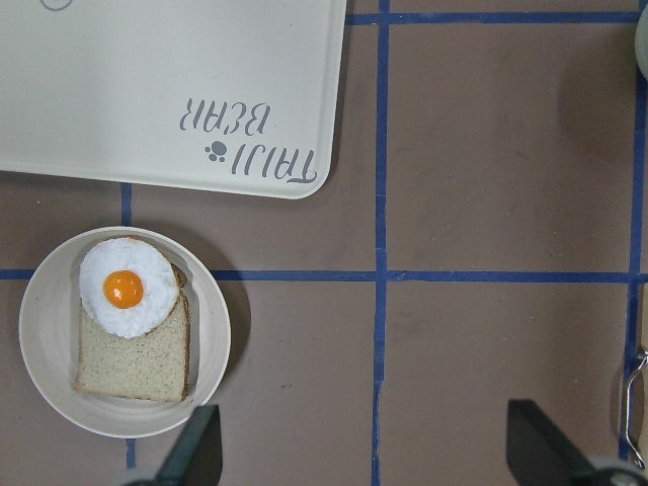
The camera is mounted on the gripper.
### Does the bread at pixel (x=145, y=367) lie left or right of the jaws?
The bread at pixel (x=145, y=367)? left.

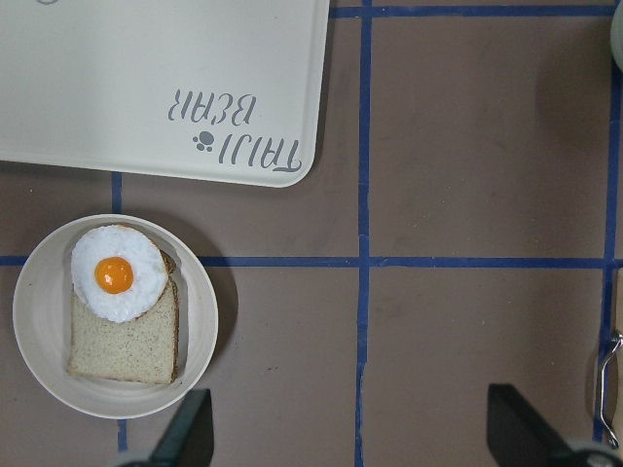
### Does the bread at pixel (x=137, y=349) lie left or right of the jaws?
The bread at pixel (x=137, y=349)? left.

